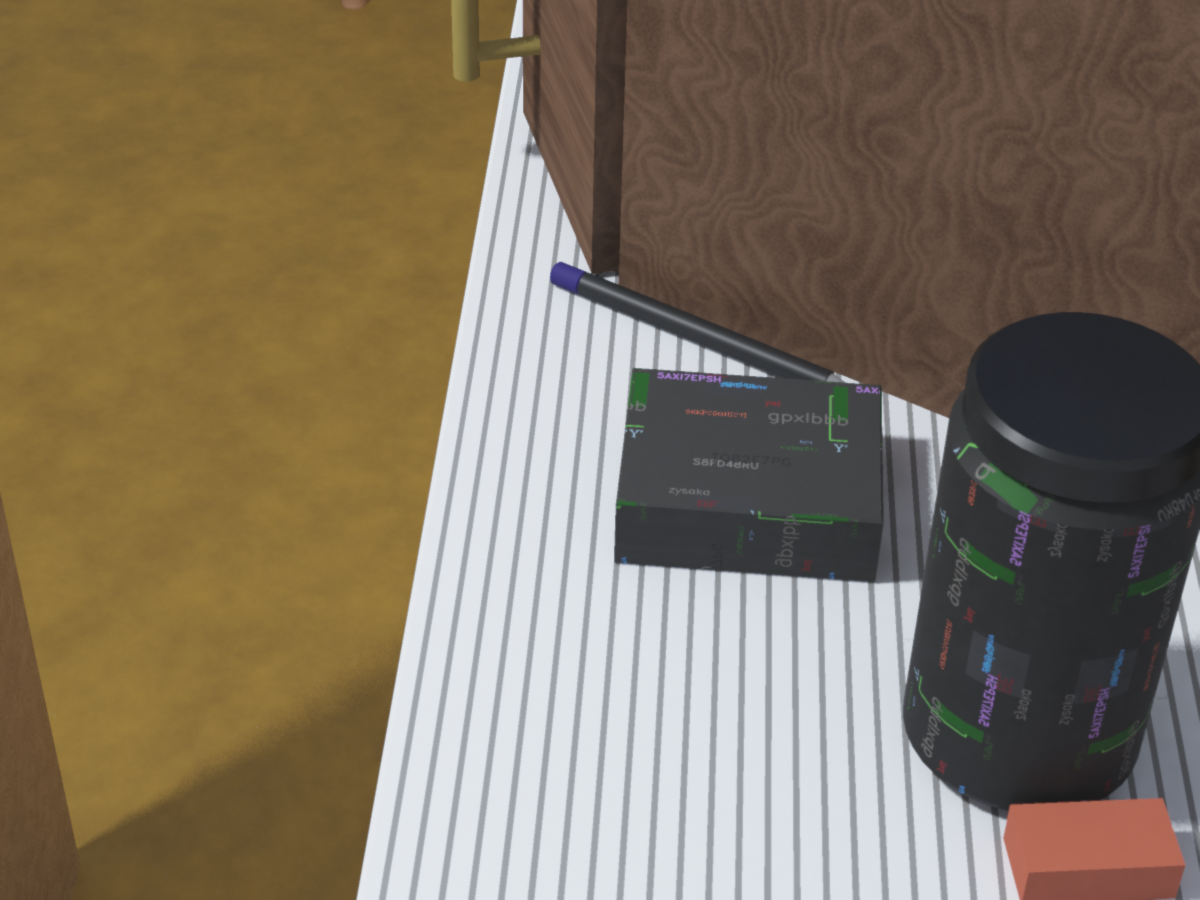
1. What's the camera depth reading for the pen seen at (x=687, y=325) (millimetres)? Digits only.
831
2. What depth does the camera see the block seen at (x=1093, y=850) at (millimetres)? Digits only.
635
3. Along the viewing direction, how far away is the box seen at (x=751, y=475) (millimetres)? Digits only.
736
